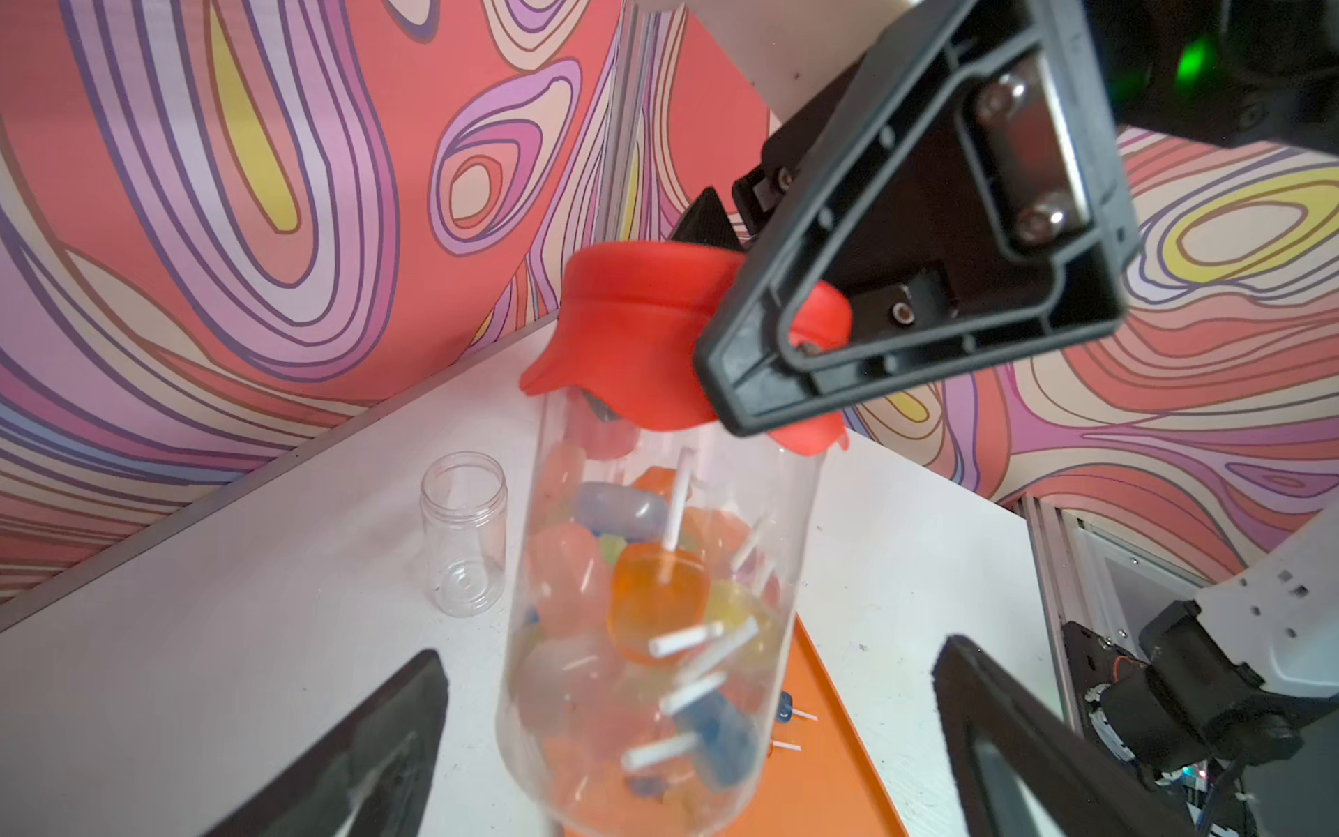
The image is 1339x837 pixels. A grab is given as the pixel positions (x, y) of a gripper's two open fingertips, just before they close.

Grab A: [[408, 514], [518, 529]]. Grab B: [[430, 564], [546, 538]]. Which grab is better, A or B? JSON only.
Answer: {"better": "A", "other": "slips"}

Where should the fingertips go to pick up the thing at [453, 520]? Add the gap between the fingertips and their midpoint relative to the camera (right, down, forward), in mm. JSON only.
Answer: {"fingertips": [[406, 520], [520, 506]], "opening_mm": 73, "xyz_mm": [-145, 67, 330]}

